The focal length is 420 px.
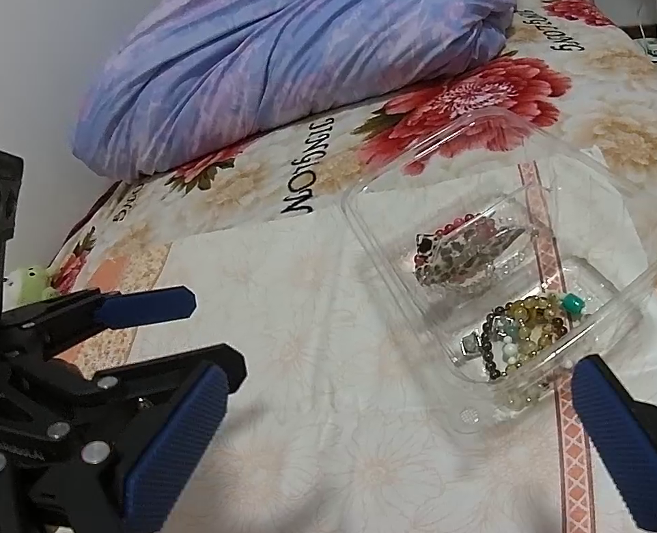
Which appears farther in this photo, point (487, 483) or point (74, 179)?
point (74, 179)

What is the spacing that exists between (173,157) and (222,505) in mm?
651

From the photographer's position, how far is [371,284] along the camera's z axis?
1.151 ft

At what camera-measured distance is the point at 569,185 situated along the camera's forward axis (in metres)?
0.31

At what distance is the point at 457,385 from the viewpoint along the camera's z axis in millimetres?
256

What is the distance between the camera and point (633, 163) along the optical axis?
1.017ft

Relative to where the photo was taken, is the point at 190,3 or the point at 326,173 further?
the point at 190,3

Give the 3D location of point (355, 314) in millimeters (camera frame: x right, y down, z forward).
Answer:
(21, 39, 338)

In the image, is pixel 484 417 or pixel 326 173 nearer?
pixel 484 417

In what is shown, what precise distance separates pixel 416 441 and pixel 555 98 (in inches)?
16.74

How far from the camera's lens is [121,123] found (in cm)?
73.0

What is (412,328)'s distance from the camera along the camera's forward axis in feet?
1.00

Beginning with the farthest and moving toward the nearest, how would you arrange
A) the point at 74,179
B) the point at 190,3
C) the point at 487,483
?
the point at 74,179, the point at 190,3, the point at 487,483

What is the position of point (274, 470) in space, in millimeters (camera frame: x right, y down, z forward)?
(-44, 147, 277)

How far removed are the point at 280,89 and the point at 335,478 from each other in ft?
1.90

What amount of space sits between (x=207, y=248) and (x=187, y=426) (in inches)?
17.17

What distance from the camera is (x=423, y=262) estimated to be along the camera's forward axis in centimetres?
33.7

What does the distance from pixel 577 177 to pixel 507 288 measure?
5.05 inches

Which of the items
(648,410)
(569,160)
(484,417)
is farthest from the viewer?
(569,160)

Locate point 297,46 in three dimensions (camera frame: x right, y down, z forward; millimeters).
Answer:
(-60, -347, 603)

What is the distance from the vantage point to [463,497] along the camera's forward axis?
20.2 centimetres

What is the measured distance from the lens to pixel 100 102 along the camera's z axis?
72.0 centimetres

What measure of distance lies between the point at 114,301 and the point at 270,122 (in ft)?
1.82
